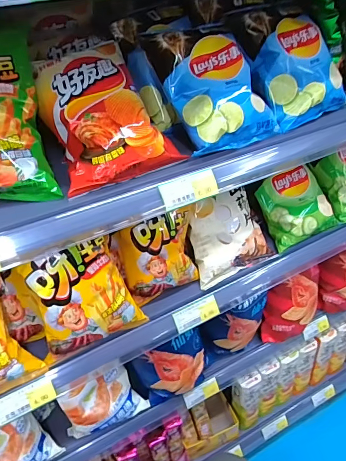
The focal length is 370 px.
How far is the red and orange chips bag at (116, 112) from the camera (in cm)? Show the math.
Opposite edges: (87, 49), (132, 178)
True size: about 18.7 cm
Size in the image = sqrt((132 - 87)^2 + (178 - 49)^2) = 137 px
Depth = focal length * true size / size in the image = 370 * 18.7 / 137 = 50.5 cm
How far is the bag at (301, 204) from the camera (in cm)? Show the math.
Opposite edges: (276, 174), (309, 238)
True size: about 14.3 cm
Size in the image = sqrt((309 - 276)^2 + (238 - 174)^2) = 72 px
Depth = focal length * true size / size in the image = 370 * 14.3 / 72 = 73.5 cm
